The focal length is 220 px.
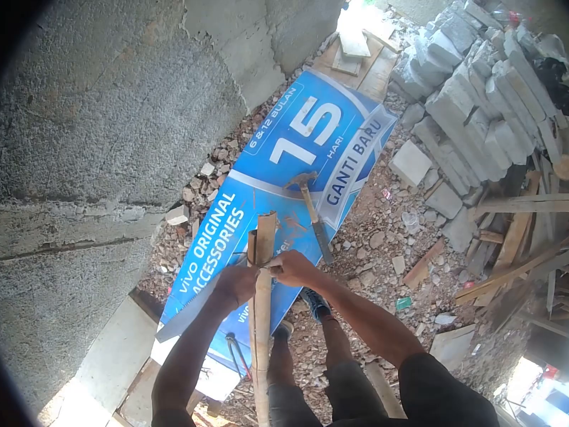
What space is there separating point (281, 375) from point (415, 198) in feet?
3.809

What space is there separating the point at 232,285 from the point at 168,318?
1.781ft

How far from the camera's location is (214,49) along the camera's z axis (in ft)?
1.856

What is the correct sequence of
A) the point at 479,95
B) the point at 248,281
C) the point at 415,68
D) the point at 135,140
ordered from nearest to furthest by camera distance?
the point at 248,281 → the point at 135,140 → the point at 479,95 → the point at 415,68

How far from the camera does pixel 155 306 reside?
3.962ft

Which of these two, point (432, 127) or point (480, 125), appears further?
point (432, 127)

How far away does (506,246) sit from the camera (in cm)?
80.8

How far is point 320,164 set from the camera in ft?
2.182

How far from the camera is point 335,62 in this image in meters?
1.103

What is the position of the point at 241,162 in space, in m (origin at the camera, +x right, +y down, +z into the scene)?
(-0.144, -0.166, 0.702)

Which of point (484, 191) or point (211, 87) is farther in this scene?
point (484, 191)

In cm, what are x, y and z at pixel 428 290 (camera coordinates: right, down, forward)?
(89.0, 48.1, 108.9)

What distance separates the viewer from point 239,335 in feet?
2.214

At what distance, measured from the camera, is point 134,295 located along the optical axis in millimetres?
1156

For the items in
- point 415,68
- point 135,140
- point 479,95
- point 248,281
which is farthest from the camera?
point 415,68

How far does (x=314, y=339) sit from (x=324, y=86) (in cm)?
122.9

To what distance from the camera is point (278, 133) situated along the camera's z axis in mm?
690

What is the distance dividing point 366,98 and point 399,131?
2.044ft

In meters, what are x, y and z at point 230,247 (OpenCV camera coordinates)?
(-0.176, 0.110, 0.687)

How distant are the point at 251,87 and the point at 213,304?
38.52 inches

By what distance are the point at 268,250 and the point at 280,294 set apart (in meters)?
0.238

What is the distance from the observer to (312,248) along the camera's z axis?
25.83 inches

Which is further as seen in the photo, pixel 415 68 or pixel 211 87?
pixel 415 68
